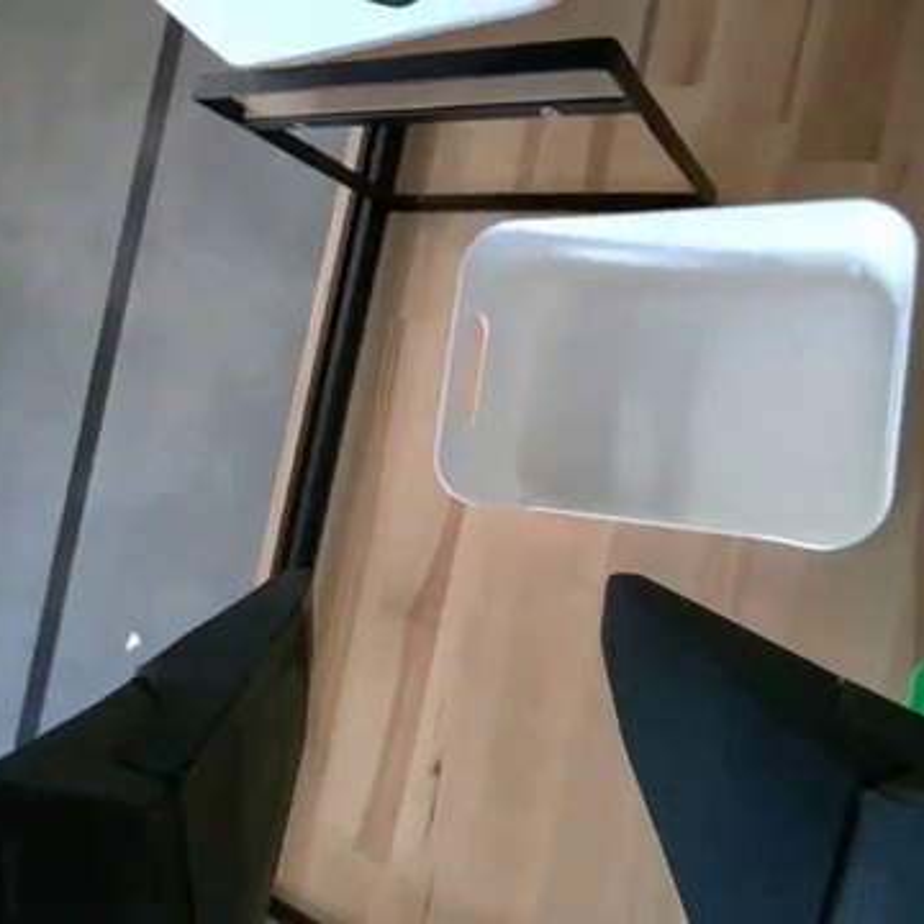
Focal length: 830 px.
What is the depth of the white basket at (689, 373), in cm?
41.0
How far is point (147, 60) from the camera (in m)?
2.10
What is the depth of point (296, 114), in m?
0.40
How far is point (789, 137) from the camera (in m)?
0.42
